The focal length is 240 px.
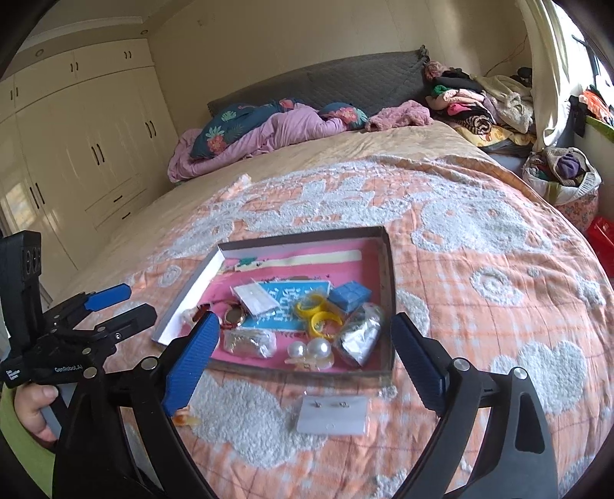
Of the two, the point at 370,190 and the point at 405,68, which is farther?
the point at 405,68

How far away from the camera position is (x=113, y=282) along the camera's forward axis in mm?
535

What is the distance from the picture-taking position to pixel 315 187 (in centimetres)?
63.5

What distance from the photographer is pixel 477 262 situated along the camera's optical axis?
10.33 inches

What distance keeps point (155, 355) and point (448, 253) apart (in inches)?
18.03

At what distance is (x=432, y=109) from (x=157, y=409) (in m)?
1.997

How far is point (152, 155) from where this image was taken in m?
2.125

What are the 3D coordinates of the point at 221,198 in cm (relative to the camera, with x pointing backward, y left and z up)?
(-77.5, 29.1, 18.8)

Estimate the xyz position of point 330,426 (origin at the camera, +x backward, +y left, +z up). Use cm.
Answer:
(-17.0, -2.3, -15.8)

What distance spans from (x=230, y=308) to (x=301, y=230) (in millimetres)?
210

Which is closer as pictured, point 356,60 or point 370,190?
point 370,190

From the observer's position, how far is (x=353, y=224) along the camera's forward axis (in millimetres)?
425

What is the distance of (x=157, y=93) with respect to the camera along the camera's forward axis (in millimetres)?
1996

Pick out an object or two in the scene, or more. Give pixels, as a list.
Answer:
- tray (387, 269)

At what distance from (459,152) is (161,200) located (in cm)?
158.7

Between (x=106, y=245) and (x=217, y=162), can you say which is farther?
(x=217, y=162)

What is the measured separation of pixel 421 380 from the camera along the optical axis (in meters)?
0.073

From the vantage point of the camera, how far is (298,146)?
1339 millimetres
